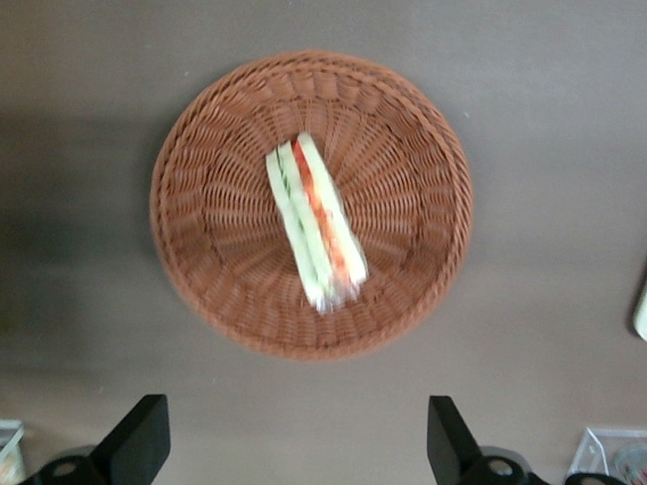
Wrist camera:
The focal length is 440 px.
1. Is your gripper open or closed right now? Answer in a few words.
It is open.
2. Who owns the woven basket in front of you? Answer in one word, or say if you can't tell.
Unknown
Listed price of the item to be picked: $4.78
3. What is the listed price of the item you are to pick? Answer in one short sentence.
The listed price is $4.78.
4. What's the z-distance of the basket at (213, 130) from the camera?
Depth: 0.401 m.
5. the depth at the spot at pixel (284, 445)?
Approximately 0.564 m.
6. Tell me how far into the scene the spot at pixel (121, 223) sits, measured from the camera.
Looks like 0.455 m.
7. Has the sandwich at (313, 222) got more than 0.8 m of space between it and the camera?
No
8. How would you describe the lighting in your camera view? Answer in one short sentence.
The lighting is fairly dim, with soft shadows on the grey surface.
